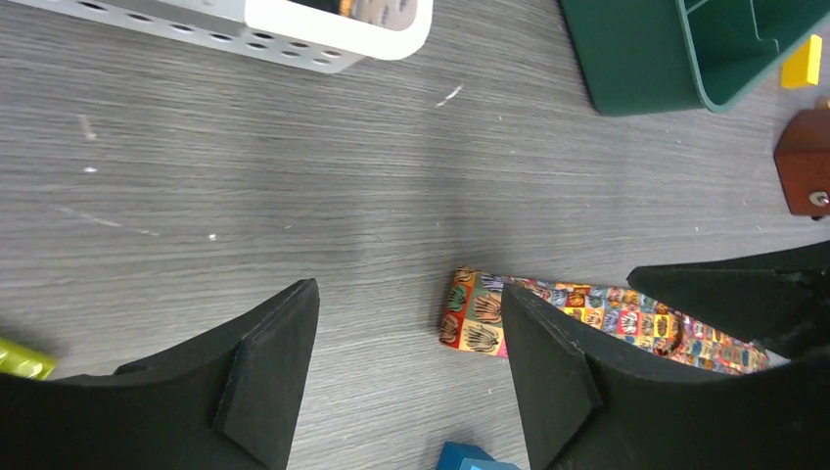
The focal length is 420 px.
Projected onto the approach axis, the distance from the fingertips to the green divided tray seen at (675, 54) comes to 16 cm.
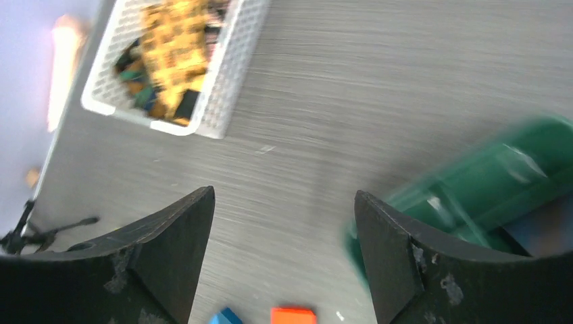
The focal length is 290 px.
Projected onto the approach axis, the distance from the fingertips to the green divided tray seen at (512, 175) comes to 10 cm.
